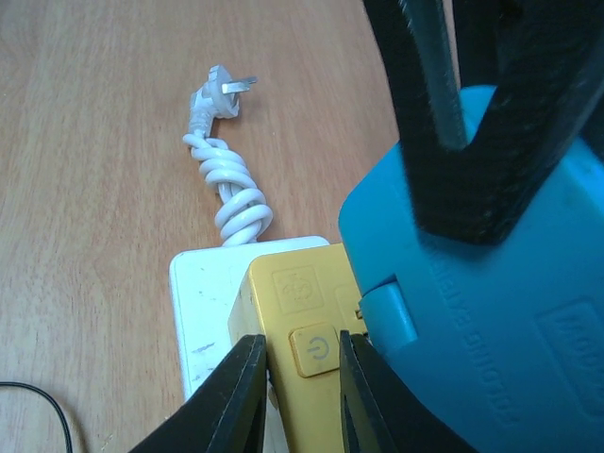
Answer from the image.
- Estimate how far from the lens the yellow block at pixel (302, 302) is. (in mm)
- approx. 102 millimeters
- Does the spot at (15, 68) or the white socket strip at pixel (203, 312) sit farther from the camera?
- the spot at (15, 68)
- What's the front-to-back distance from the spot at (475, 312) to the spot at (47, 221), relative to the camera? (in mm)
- approx. 120 millimeters
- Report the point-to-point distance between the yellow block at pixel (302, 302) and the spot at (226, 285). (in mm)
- approx. 70 millimeters
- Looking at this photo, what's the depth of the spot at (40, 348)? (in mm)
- approx. 157 millimeters
